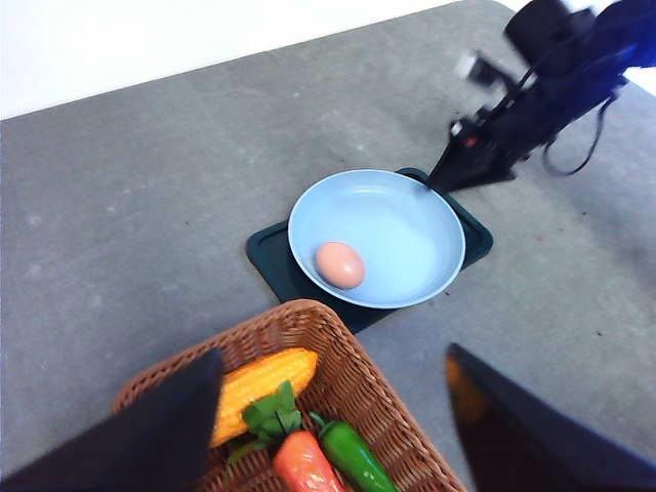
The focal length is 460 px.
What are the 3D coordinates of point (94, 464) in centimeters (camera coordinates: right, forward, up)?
(-3.8, 7.2, -3.4)

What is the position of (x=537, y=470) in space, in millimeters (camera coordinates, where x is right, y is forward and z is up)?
(33, 80, -38)

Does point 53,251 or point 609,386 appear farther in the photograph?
point 53,251

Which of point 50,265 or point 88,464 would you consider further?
point 50,265

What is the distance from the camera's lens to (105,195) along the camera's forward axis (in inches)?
22.71

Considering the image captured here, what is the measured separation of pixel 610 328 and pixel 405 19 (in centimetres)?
72.5

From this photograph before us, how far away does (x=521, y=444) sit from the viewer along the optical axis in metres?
0.084

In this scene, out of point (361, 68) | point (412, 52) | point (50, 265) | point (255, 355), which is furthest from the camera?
point (412, 52)

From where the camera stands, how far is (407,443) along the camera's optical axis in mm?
368

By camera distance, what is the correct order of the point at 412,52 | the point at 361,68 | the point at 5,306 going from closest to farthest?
the point at 5,306 → the point at 361,68 → the point at 412,52

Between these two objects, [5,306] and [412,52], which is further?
[412,52]

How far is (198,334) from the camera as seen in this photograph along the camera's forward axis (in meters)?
0.470

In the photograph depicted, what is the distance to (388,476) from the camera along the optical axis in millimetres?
380

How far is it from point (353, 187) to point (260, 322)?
25.6 centimetres

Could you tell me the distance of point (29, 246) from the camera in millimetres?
518

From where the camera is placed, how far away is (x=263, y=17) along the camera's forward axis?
0.776 m

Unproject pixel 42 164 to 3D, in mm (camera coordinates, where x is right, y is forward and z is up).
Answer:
(-382, 599, 104)

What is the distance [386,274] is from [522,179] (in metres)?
0.281

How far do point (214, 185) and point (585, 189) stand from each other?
20.58 inches

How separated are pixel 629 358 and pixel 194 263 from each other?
0.487 meters

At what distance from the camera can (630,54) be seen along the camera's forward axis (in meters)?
0.411

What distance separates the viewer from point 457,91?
2.653ft

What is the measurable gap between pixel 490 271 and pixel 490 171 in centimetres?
12.0
